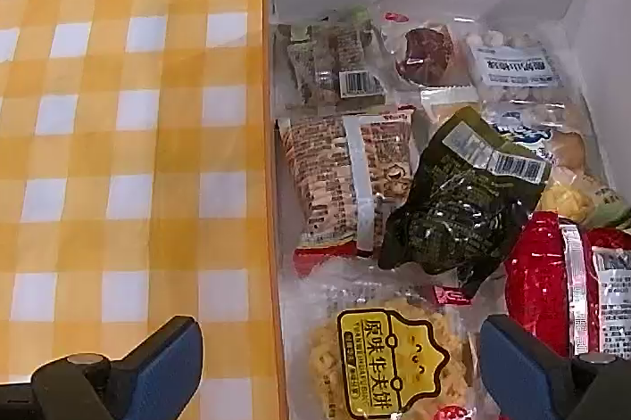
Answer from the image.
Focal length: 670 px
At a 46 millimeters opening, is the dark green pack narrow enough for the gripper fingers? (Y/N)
N
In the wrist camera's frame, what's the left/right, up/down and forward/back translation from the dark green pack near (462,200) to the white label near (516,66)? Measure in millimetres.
Right: 47 millimeters; up: 78 millimeters; forward: 65 millimeters
